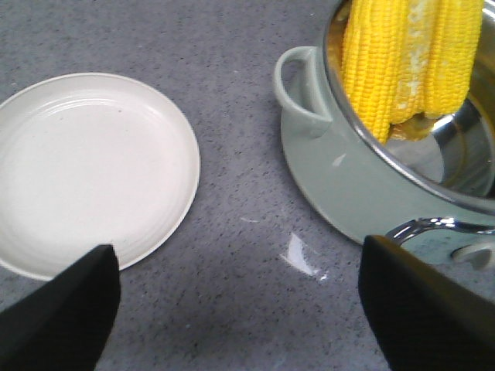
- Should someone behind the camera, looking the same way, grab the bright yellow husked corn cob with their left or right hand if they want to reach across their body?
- Left
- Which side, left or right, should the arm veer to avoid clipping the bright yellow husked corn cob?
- Left
